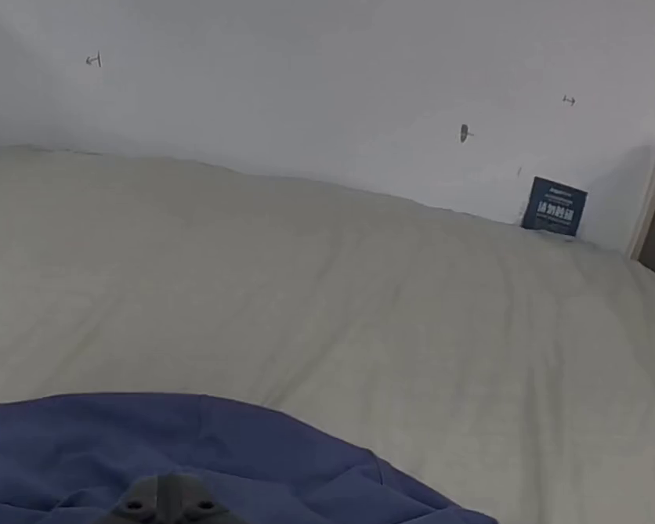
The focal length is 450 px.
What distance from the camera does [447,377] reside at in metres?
0.501

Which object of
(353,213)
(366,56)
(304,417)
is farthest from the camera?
(366,56)

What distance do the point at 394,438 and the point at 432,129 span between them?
867 mm

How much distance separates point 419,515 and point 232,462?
16.4 centimetres

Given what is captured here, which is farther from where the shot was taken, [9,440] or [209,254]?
[209,254]

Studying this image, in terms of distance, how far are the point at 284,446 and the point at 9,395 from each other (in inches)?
10.50

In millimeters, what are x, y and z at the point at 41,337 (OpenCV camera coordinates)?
(-304, 82, 404)

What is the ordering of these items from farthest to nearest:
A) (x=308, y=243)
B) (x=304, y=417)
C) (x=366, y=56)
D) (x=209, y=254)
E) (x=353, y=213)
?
1. (x=366, y=56)
2. (x=353, y=213)
3. (x=308, y=243)
4. (x=209, y=254)
5. (x=304, y=417)

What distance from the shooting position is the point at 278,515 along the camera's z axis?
299 mm

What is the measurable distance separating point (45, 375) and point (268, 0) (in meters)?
0.973

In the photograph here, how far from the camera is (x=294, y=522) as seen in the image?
11.62 inches

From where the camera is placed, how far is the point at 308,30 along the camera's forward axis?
39.38 inches

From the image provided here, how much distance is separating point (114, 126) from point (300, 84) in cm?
52.3

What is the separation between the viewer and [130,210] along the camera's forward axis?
0.735 metres

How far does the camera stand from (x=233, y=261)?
25.09 inches

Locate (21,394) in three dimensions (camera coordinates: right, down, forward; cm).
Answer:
(-28.1, 12.6, 33.3)

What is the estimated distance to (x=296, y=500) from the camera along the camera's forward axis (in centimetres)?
32.0

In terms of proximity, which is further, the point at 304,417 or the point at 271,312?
the point at 271,312

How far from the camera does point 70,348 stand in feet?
1.324

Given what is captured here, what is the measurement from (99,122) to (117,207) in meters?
0.528

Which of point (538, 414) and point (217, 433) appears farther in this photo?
point (538, 414)

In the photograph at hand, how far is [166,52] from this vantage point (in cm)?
101.6

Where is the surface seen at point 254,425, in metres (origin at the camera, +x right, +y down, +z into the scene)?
(-0.060, 0.145, 0.375)
